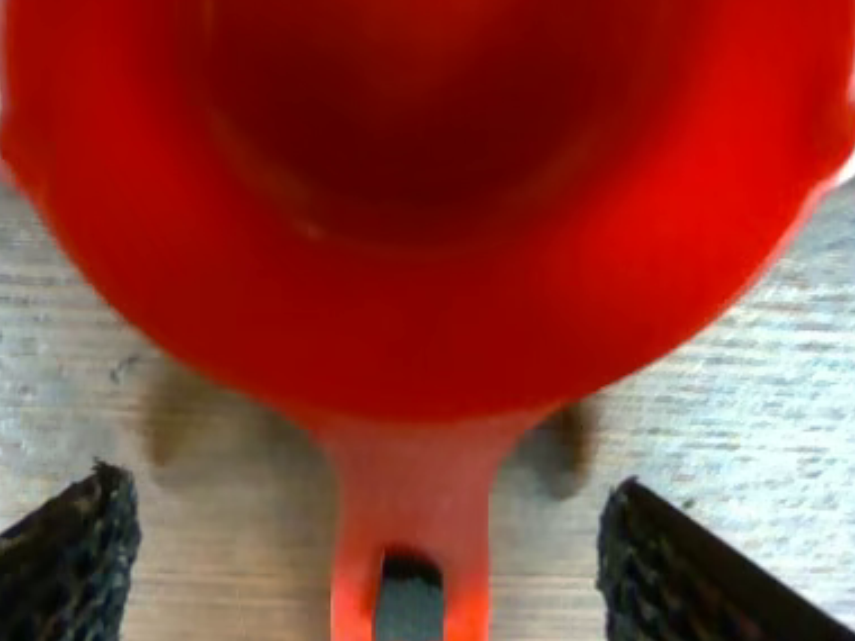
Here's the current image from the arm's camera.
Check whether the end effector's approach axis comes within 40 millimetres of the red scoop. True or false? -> false
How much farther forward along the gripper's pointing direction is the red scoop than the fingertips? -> about 6 millimetres
